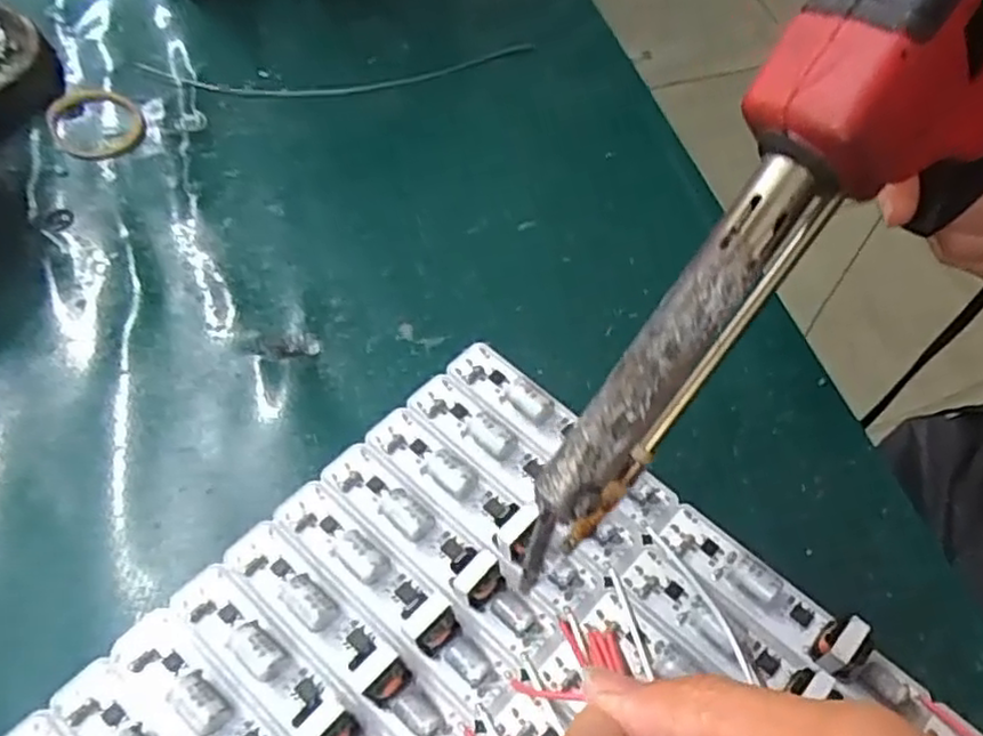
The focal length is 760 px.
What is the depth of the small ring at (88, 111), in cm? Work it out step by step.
Endpoints: (47, 124), (147, 124)
True size: about 3.5 cm
Size in the image = 147 - 47 = 100 px
Depth = focal length * true size / size in the image = 760 * 3.5 / 100 = 26.6 cm
